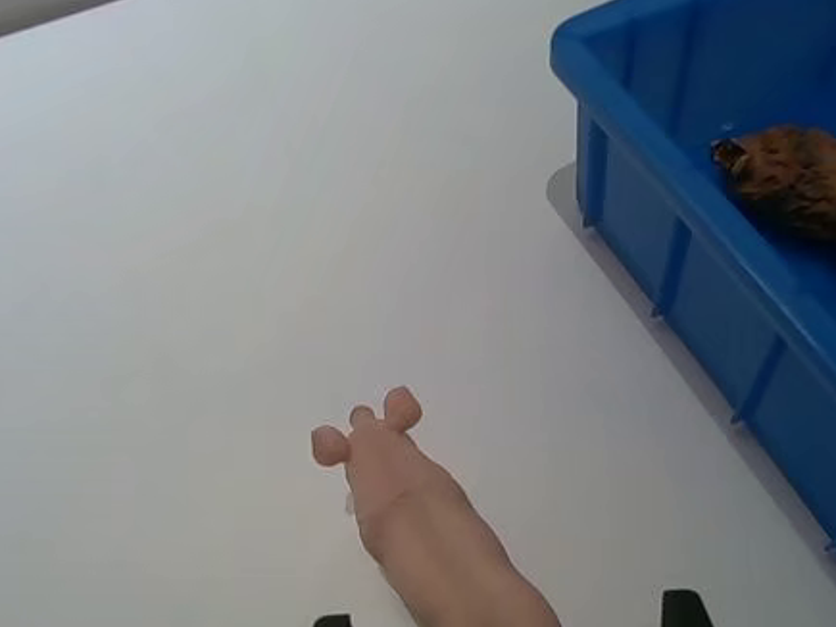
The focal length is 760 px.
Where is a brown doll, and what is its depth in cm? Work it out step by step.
Position in the image: (491, 626)
Endpoints: (396, 591), (493, 533)
Apparent span = sqrt((493 - 396)^2 + (591 - 533)^2) = 113 px
Real span ≈ 2.6 cm
Distance from the camera = focal length * real span / apparent span = 760 * 2.6 / 113 = 17.5 cm
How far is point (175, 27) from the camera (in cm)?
35.7
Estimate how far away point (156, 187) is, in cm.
30.5
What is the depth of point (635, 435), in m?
0.242
